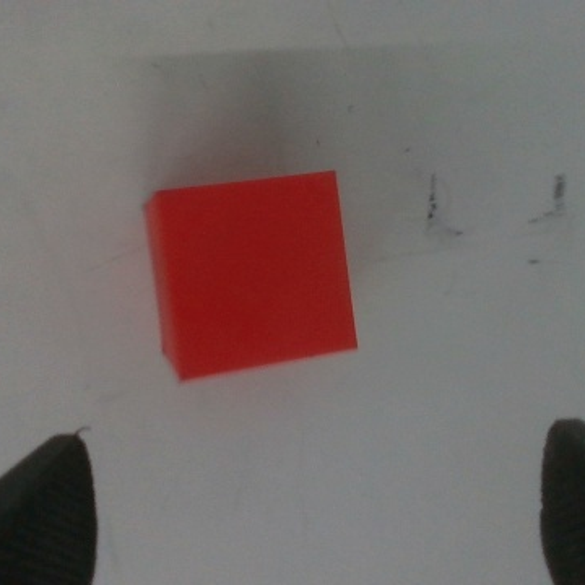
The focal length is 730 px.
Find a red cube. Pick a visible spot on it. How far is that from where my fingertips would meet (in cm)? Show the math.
Where the fingertips would meet: at (325, 473), depth ≈ 11.9 cm
Red cube: at (246, 236), depth ≈ 19.1 cm
Forward = object depth − fingertip depth = 19.1 − 11.9 = 7.2 cm
Right of the fingertips ≈ -1.8 cm
Down from the fingertips ≈ -4.4 cm
Total distance = √(forward² + right² + down²) = √(7.2² + (-1.8)² + (-4.4)²) = 8.6 cm
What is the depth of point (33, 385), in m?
0.226
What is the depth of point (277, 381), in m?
0.247
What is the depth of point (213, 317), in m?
0.189
